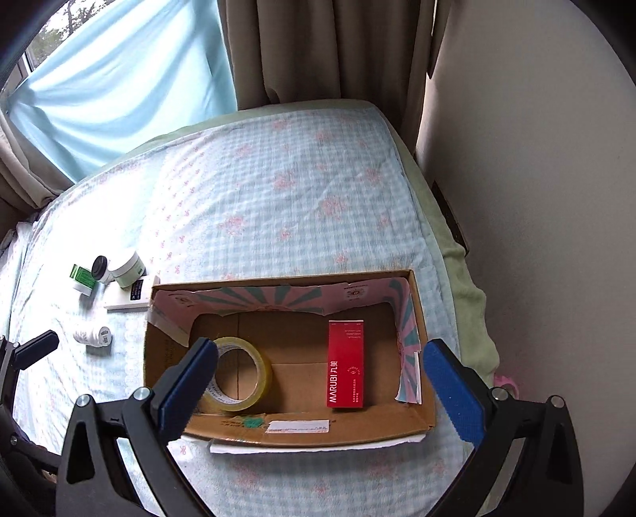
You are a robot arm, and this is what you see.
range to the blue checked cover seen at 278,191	417 millimetres
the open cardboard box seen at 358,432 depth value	196 millimetres
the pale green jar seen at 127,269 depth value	334 millimetres
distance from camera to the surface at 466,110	394 millimetres
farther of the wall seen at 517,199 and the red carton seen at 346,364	the wall
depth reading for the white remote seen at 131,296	344 millimetres
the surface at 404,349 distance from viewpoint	265 millimetres
